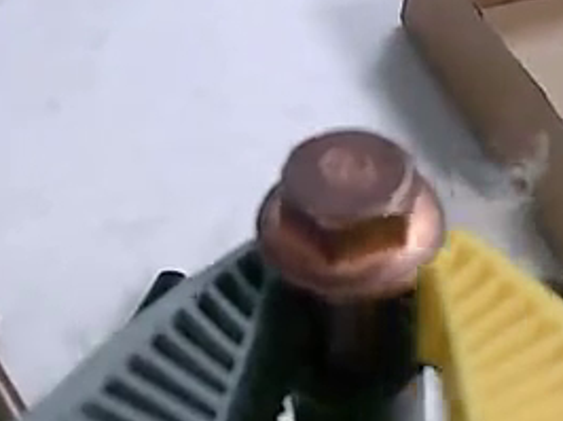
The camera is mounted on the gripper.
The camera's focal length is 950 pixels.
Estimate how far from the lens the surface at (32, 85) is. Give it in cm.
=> approximately 35.4 cm
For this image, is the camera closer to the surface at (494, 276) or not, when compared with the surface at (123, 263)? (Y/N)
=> Y
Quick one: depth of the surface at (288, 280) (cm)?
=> approximately 11.2 cm
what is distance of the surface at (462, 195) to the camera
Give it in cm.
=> approximately 33.6 cm
